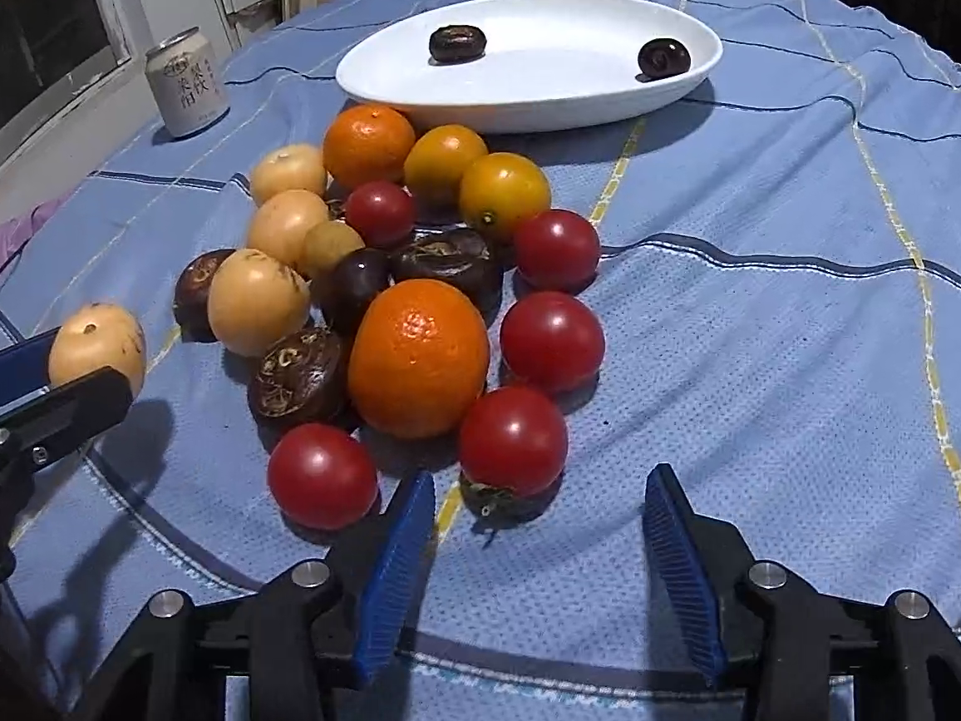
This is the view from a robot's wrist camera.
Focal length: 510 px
If the photo were cut along a vertical line running between the dark brown fruit at 194,281 and the orange at 421,345, which piece would hold the orange at 421,345, the right or left one?
Right
Which side border of the image, right or left, has more space between it and the red tomato at 319,472?
Right
One person says the dark brown fruit at 194,281 is left of the orange at 421,345 in the camera view; another says right. Which word did the mistaken person use: right or left?
Right
Judging sizes from this photo as if everything were the same distance away, would you overestimate or underestimate the size of the red tomato at 319,472 relative to the dark brown fruit at 194,281?
Overestimate
